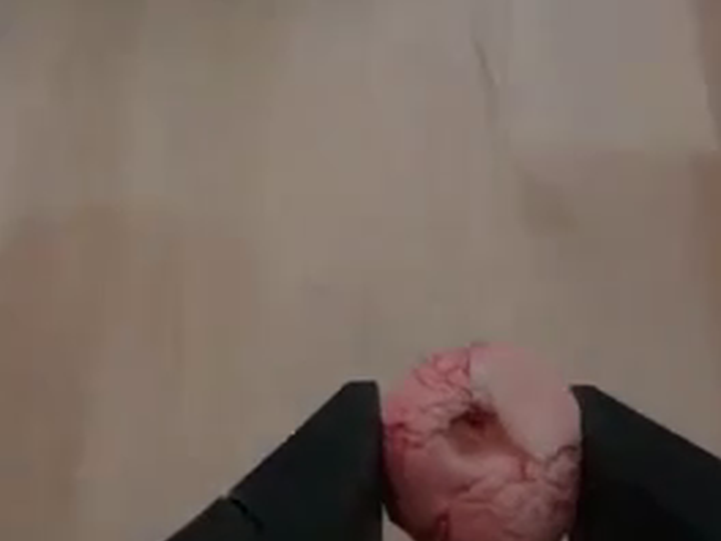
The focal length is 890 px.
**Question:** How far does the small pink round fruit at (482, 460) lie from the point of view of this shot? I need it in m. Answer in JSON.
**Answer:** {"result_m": 0.091}

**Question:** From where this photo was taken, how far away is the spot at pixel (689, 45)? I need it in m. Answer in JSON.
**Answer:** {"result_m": 0.193}

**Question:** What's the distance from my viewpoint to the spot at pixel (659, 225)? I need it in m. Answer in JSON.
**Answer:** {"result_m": 0.167}

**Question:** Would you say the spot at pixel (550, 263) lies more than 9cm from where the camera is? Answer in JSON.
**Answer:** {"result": true}

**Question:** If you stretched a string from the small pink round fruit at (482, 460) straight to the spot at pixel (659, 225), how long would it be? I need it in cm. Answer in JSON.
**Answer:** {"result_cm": 9.2}

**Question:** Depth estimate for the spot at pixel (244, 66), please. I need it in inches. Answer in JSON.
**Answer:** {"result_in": 7.4}

